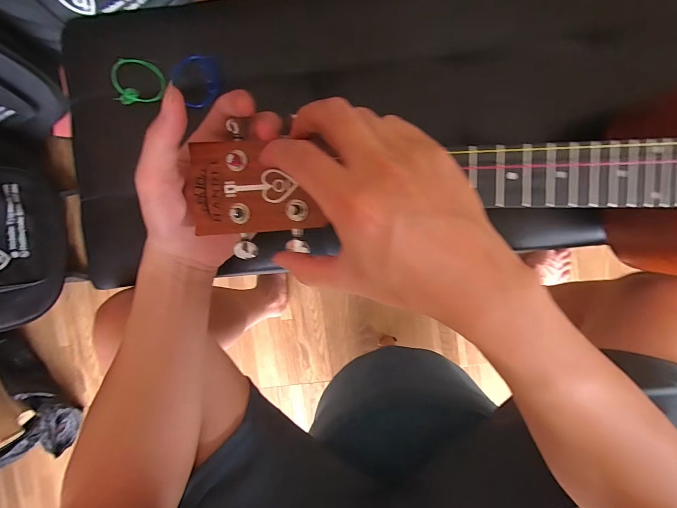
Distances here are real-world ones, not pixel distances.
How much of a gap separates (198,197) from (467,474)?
37.7cm

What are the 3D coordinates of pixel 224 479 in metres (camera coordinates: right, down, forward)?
(-0.107, 0.211, 0.309)

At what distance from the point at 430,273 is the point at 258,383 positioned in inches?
31.97

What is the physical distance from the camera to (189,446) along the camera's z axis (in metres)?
0.288

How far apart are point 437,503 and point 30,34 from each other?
113.2 centimetres

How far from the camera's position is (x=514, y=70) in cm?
38.0

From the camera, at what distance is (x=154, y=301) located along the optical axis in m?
0.260

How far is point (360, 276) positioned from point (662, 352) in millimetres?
312

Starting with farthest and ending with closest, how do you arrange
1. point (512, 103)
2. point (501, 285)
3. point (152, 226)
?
point (512, 103)
point (152, 226)
point (501, 285)

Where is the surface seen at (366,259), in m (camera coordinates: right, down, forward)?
(0.014, 0.003, 0.165)

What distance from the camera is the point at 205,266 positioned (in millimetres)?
274

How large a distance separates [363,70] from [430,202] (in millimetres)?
301

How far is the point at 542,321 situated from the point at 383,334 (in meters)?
0.660

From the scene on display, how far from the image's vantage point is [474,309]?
168 millimetres

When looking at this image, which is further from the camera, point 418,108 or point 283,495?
point 418,108

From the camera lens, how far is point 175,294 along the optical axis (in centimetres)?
26.1

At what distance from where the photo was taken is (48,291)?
827 mm

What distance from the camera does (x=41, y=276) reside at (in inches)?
31.59

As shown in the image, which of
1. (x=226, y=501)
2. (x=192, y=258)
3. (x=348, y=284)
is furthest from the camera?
(x=226, y=501)

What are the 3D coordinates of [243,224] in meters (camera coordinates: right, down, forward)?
(-0.063, -0.020, 0.219)

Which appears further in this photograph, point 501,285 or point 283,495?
point 283,495

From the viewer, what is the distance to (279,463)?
0.340 m

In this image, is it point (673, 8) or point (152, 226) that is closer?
point (152, 226)
